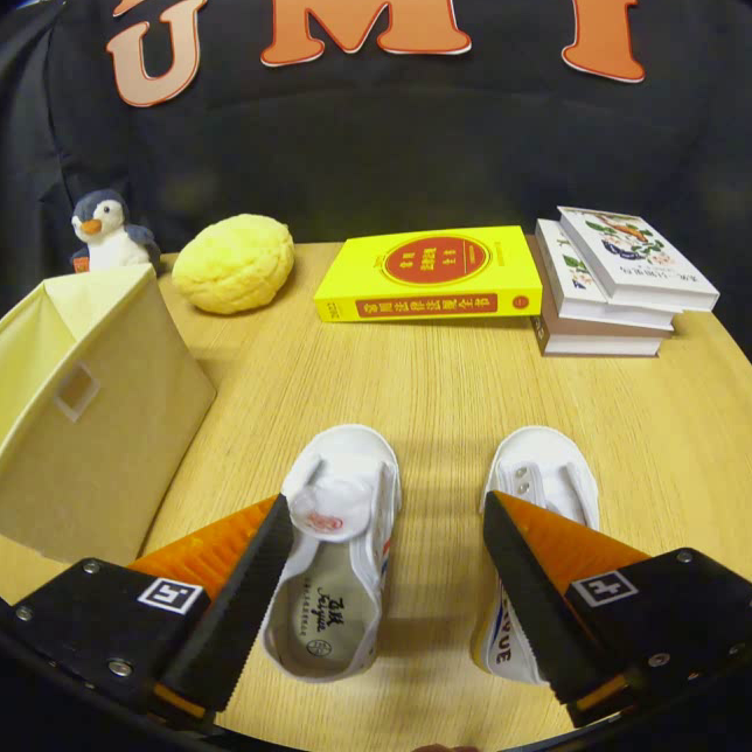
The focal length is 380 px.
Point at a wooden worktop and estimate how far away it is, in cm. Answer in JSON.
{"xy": [430, 390], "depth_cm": 36.1}
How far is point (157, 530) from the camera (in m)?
0.24
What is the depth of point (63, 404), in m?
0.17
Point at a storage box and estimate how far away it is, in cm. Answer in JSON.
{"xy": [79, 438], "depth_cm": 18.4}
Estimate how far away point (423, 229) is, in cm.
65.9
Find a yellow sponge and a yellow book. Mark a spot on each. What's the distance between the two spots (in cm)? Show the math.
Yellow sponge: pixel (232, 262), depth: about 42.5 cm
Yellow book: pixel (430, 272), depth: about 43.2 cm
Difference across the image: about 23.5 cm
Depth difference = 43.2 - 42.5 = 0.7 cm
Distance = sqrt(difference across the image^2 + depth difference^2) = sqrt(23.5^2 + 0.7^2) = 23.5 cm
